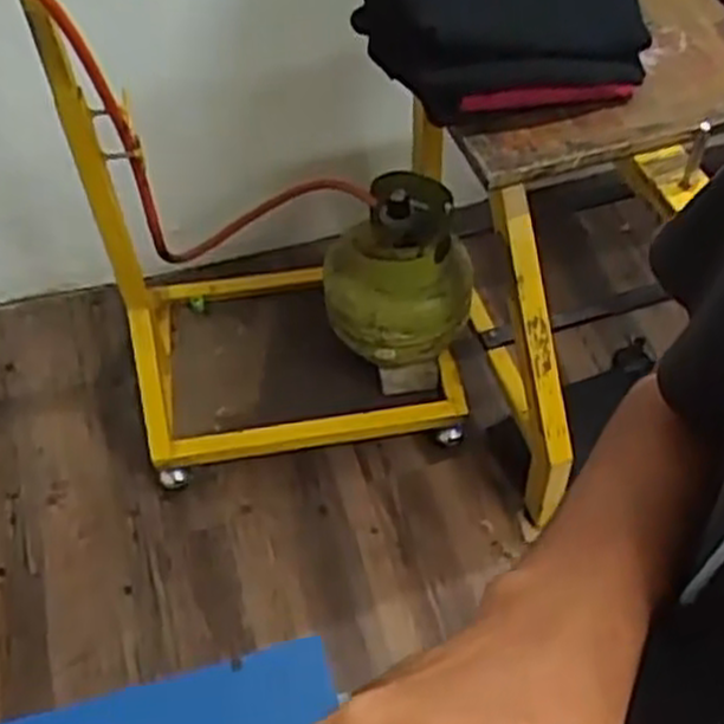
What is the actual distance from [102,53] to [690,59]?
0.89m

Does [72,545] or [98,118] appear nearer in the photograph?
[98,118]

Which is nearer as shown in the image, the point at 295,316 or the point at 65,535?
the point at 65,535

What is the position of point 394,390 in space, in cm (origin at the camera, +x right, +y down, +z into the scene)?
(6.2, 5.4, 177.1)

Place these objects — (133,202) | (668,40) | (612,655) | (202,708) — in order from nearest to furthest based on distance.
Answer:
1. (612,655)
2. (202,708)
3. (668,40)
4. (133,202)

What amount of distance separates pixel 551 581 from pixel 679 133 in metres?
0.83

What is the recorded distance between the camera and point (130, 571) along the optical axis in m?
1.60

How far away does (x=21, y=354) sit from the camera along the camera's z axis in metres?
1.92

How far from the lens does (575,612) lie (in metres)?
0.28

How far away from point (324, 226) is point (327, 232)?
0.125 feet

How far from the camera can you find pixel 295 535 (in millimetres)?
1637

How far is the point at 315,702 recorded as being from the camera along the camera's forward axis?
0.72 meters

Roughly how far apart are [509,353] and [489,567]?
14.74 inches

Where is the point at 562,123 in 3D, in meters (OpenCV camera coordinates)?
(0.216, -0.257, 1.001)

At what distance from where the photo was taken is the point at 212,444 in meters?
1.64

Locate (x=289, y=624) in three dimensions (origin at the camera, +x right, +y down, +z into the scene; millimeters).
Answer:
(-117, 427, 1567)

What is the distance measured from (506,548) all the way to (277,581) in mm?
396

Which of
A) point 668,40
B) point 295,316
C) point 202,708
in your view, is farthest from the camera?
point 295,316

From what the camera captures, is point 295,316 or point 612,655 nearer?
point 612,655

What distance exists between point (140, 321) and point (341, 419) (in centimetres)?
38.9

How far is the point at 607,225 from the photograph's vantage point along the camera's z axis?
197.9 centimetres

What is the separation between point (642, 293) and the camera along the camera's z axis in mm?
1684

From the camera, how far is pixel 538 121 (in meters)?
1.00
